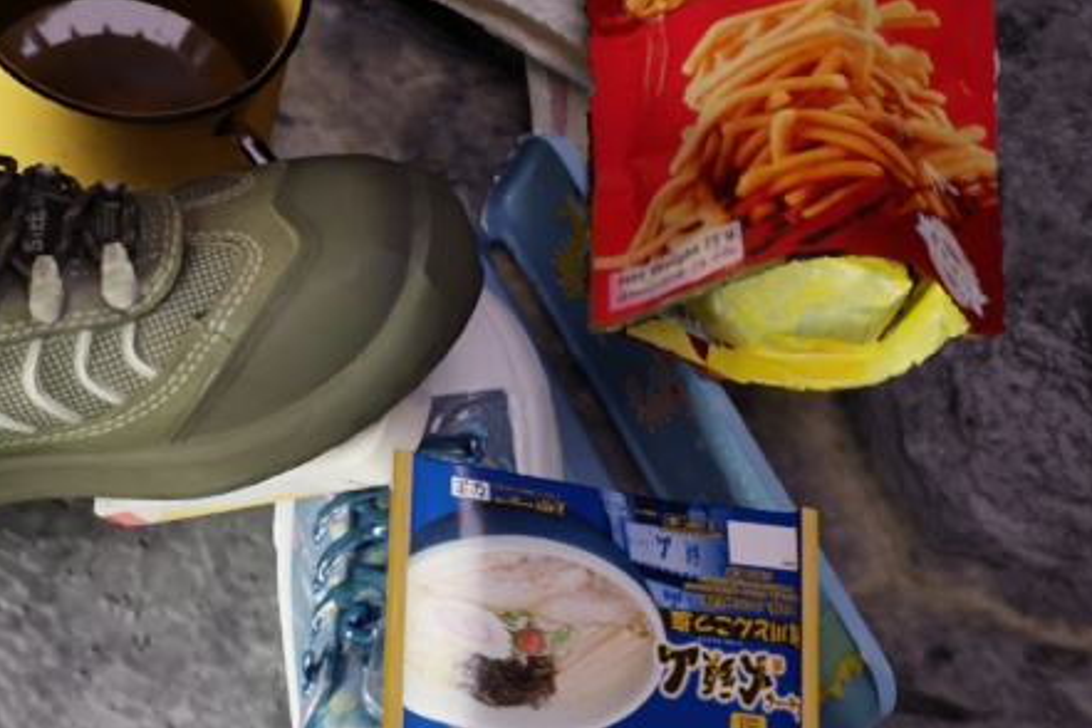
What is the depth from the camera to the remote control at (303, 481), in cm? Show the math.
Edge pixels: (102, 520), (430, 407)
True size parallel to the image plane ≈ 9.8 cm
Size in the image = √((430 − 102)² + (520 − 407)²) = 347 px
Focal length ≈ 2270 px
Depth = focal length × true size / size in the image = 2270 × 9.8 / 347 = 64.1 cm
